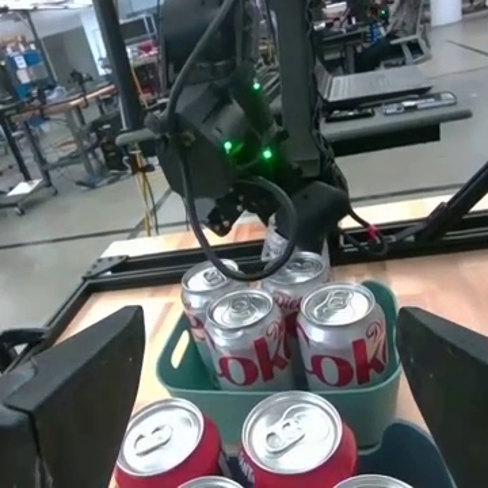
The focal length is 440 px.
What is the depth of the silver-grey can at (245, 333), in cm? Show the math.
True size ≈ 7.9 cm
Edges: (238, 290), (255, 389)
Apparent size = √((255 - 238)² + (389 - 290)²) = 100 px
Distance = focal length · true size / apparent size = 440 · 7.9 / 100 = 34.8 cm
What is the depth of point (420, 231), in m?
0.572
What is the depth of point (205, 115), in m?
0.329
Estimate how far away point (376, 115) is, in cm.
102.1
